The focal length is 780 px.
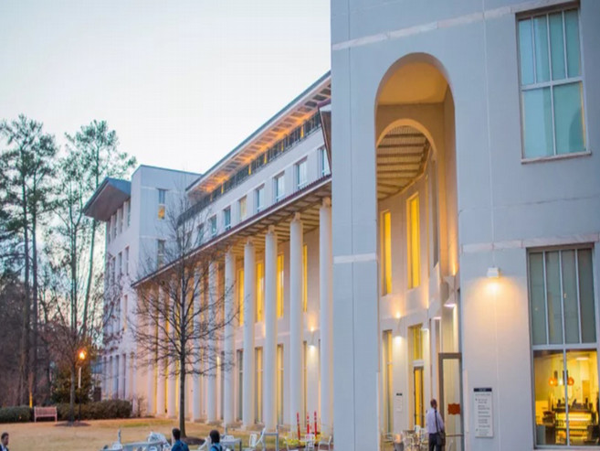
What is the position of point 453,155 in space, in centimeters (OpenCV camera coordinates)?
(359, -164, 1818)

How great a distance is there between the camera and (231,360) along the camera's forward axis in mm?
38708

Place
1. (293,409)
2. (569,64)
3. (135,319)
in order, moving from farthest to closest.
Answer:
(135,319)
(293,409)
(569,64)

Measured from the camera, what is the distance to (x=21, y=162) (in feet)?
179

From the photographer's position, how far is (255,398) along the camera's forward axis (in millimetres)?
40170

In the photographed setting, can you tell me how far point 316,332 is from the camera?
110ft

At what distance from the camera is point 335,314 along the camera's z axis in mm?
14988

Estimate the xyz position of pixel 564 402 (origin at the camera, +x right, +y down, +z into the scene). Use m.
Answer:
(4.30, 2.87, 12.61)

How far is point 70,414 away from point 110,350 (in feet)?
40.9

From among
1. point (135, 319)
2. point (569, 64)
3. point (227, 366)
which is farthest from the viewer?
point (135, 319)

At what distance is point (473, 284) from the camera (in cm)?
1342

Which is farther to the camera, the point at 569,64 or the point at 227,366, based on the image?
the point at 227,366

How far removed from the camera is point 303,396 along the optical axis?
33.9 metres

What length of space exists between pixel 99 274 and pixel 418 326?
3532 cm

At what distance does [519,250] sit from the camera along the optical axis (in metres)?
13.2

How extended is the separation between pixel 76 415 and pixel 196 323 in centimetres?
1729

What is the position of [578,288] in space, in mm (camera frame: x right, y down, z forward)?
(4577, 1036, 12770)

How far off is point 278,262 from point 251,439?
52.2 ft

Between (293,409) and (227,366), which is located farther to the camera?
(227,366)

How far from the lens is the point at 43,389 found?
59.8m

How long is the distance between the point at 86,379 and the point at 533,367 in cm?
4169

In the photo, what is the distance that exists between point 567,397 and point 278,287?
26053 mm

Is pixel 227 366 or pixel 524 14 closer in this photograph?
pixel 524 14
